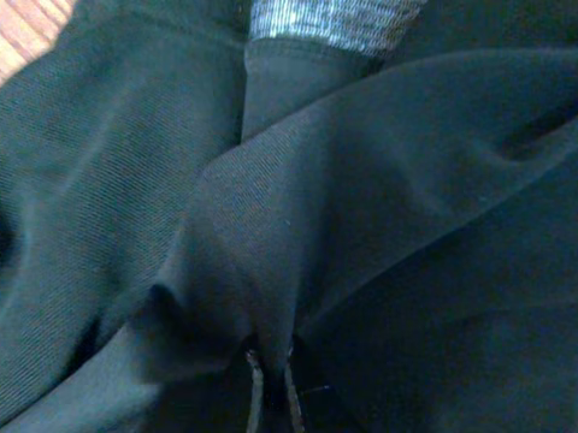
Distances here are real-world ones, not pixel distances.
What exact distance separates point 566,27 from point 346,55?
0.069 m

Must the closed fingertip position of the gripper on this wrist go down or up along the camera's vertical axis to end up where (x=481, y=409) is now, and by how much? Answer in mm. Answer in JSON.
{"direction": "down", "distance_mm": 20}

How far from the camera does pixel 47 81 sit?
0.355 ft

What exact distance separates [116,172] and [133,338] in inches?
1.82

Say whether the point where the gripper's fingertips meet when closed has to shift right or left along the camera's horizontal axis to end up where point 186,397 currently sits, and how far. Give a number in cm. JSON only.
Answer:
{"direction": "left", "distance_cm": 2.2}

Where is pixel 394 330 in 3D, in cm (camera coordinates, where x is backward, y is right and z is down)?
(-11.1, 3.0, 3.2)

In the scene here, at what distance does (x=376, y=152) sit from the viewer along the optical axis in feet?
0.364

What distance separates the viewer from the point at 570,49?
0.118 m

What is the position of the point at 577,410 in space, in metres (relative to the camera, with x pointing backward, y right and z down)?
(-0.115, 0.083, 0.056)

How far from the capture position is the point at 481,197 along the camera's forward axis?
0.374 feet

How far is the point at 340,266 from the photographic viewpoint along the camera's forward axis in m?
0.110

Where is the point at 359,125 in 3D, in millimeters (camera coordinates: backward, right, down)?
(-109, 19, -25)

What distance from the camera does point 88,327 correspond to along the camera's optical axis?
108mm

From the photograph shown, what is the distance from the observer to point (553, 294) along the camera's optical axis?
0.115m

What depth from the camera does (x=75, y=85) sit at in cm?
11.1

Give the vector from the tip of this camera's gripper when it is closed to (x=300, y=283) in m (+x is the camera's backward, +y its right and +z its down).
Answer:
(-0.007, 0.008, -0.016)

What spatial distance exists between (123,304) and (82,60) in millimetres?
72

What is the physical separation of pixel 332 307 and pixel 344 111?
0.055 meters

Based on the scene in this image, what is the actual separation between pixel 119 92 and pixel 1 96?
0.032 m

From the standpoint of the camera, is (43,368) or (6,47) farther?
(6,47)

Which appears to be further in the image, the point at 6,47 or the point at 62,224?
the point at 6,47

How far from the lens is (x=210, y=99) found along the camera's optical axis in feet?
0.387

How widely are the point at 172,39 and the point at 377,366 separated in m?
0.114

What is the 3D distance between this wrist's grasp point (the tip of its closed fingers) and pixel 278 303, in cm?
1.3
